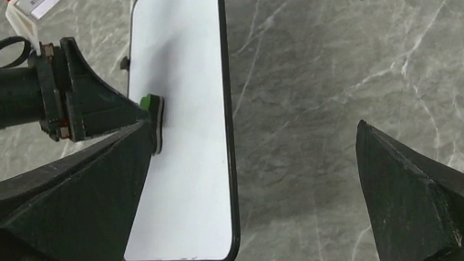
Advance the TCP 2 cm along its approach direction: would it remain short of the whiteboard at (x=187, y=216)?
yes
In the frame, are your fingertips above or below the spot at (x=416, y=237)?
above
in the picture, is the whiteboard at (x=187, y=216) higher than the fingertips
no
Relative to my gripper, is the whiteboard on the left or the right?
left
